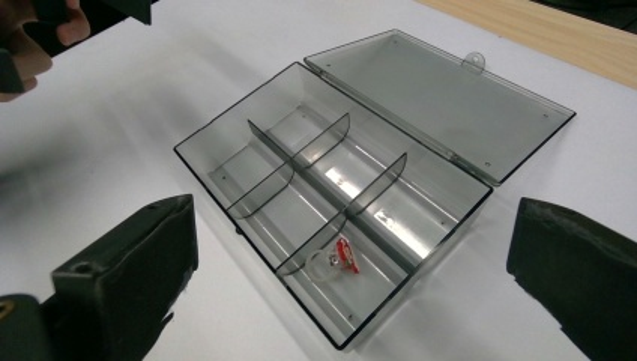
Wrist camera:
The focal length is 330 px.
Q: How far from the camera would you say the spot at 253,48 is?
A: Around 36.8 cm
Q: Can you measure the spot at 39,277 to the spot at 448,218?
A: Around 31.6 cm
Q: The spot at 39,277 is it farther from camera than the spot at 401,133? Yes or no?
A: Yes
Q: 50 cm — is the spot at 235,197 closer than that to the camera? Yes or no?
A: Yes
